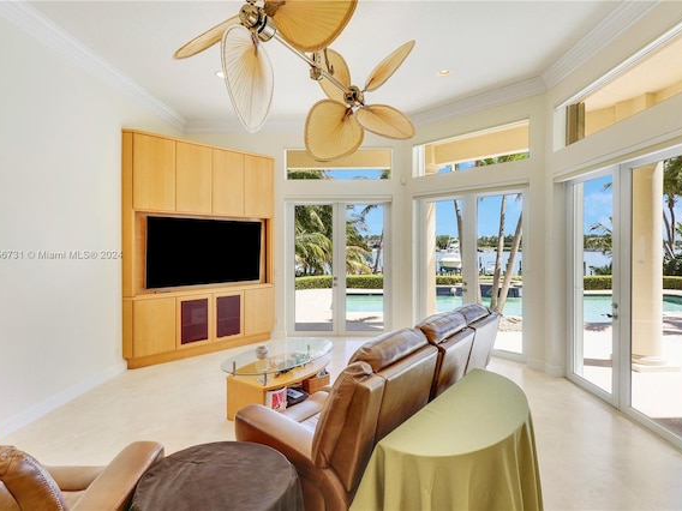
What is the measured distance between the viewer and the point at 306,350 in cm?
341

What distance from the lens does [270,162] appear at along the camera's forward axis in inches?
213

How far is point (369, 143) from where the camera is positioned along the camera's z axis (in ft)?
17.7

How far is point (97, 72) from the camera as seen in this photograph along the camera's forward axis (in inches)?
147

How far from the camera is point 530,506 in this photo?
1.59 metres

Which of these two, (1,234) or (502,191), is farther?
(502,191)

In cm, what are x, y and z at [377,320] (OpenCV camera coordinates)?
(59, 105, 566)

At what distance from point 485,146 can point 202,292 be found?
419 cm

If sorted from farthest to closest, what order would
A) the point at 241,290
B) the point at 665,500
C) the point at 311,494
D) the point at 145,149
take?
the point at 241,290 > the point at 145,149 > the point at 665,500 > the point at 311,494

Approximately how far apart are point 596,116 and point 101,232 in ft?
16.8

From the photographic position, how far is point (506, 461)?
1.40 meters

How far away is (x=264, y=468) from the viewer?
1.40 metres

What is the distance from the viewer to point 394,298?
211 inches

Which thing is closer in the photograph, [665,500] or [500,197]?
[665,500]

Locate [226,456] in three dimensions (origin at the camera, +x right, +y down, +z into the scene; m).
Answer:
(-0.47, 0.83, 1.48)

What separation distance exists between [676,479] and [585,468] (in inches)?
19.9

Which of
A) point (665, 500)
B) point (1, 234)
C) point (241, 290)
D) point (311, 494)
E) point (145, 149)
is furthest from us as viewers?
point (241, 290)

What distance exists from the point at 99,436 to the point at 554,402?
3.79m

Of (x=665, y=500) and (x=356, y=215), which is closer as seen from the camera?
(x=665, y=500)

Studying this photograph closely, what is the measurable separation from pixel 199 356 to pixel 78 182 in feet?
8.02

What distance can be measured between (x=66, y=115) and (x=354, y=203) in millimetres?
3561

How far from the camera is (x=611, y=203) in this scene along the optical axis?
312 cm

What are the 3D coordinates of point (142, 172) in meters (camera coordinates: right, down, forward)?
(-2.33, -0.98, 4.26)
